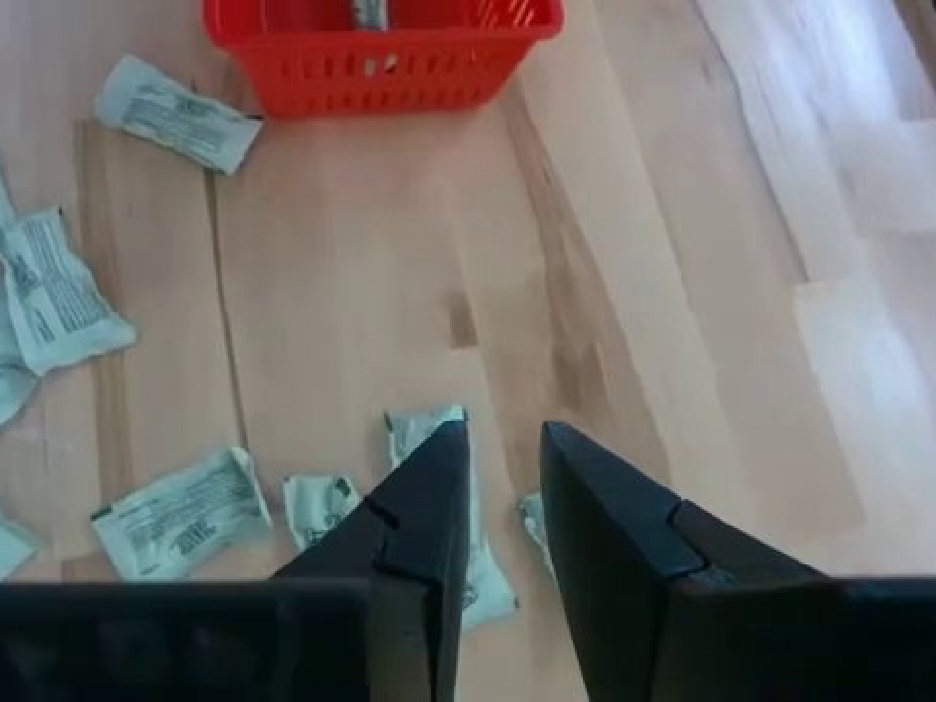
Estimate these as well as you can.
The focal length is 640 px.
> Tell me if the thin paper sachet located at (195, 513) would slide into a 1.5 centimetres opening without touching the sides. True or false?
false
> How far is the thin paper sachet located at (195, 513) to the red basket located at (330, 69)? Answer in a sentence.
I get 15 centimetres.
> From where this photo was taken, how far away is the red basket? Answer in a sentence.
It's about 21 centimetres away.
